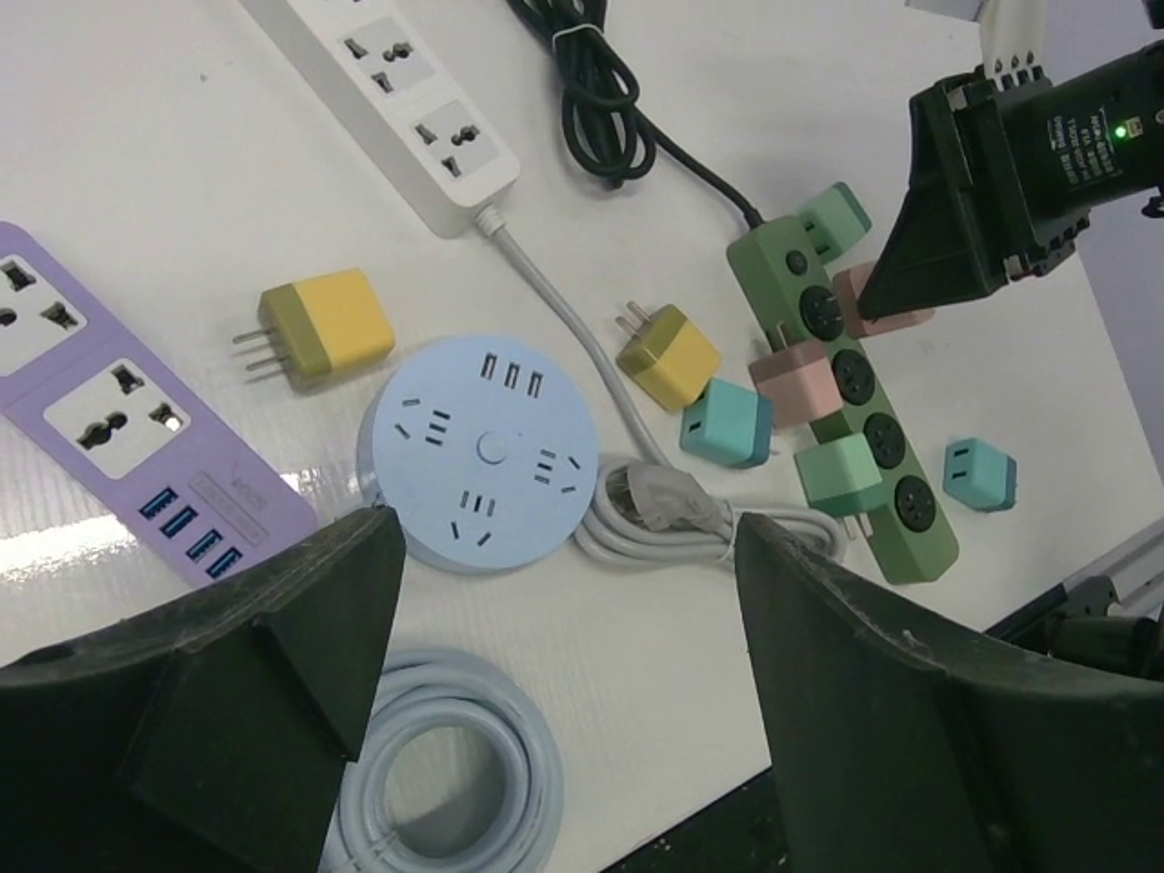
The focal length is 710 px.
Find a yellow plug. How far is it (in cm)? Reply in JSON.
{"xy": [673, 362], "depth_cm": 38.2}
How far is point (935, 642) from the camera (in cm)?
7.8
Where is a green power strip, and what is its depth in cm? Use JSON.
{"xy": [777, 268], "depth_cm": 43.5}
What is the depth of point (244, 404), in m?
0.300
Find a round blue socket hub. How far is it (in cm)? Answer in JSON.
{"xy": [479, 437], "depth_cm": 31.8}
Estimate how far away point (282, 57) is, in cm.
34.0
